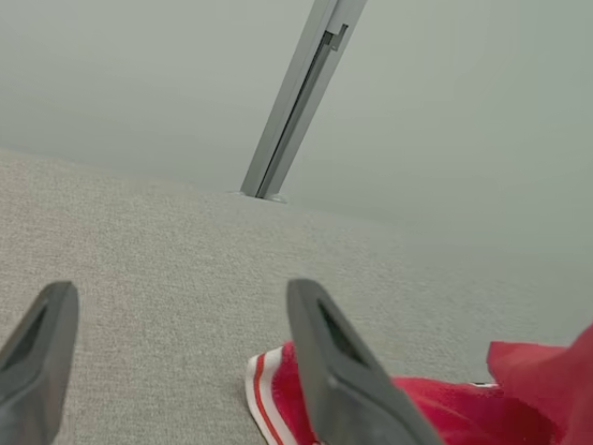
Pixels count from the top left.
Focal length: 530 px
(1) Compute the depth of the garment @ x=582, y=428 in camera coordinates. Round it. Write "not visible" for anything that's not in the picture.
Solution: 19 cm
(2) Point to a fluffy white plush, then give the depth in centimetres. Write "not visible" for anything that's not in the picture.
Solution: not visible
